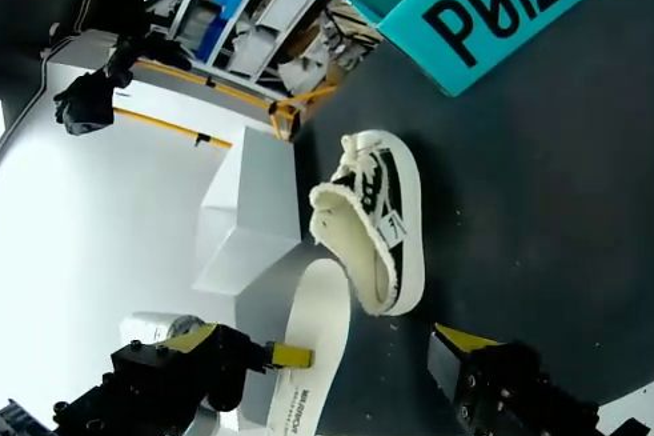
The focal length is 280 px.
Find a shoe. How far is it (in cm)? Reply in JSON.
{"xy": [366, 219], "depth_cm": 28.7}
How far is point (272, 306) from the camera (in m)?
0.61
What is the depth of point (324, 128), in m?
0.59
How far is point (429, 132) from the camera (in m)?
0.36
